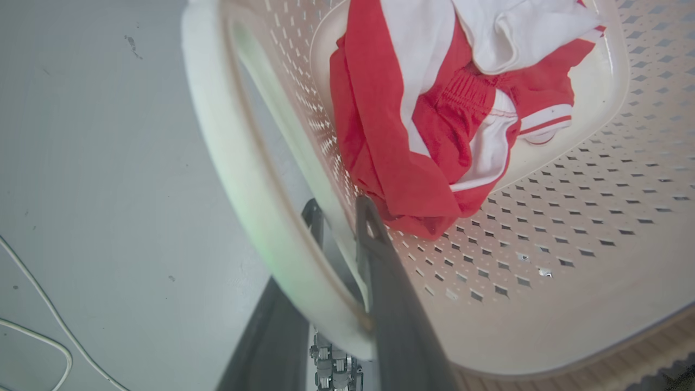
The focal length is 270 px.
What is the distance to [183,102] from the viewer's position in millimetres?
440

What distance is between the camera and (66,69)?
1.343 ft

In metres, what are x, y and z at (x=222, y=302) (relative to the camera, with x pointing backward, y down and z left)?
(-0.476, 0.210, 0.225)

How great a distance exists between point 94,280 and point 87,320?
89 millimetres

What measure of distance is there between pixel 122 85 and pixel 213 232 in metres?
0.285

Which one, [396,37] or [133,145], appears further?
[133,145]

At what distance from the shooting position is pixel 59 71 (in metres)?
0.409

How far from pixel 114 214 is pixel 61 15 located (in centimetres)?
33.3

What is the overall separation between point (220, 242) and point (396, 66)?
0.438 meters

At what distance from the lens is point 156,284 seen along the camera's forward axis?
1.632ft

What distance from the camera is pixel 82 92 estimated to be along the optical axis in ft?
1.377

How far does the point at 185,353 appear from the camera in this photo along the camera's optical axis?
1.588 feet

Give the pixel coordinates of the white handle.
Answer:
(244, 163)

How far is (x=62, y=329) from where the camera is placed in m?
0.483

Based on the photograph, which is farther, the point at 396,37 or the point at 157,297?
the point at 157,297

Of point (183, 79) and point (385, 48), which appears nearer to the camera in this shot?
point (385, 48)

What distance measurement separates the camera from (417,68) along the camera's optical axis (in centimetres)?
15.9

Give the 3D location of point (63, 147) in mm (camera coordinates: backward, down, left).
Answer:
(-434, -66, 486)
